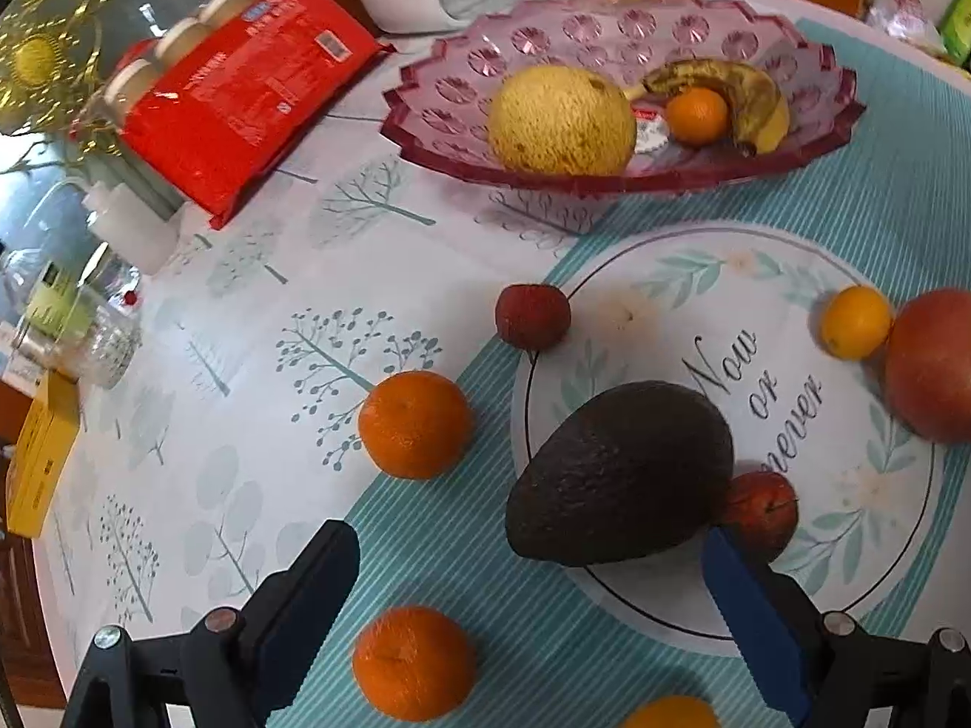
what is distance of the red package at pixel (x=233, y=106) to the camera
Estimated at 285 mm.
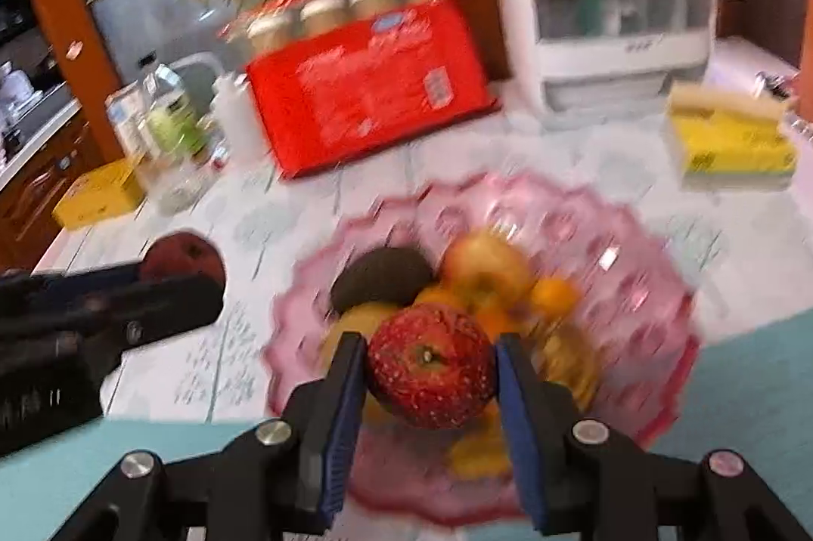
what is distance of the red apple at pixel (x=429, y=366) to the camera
Estimated at 102 mm.
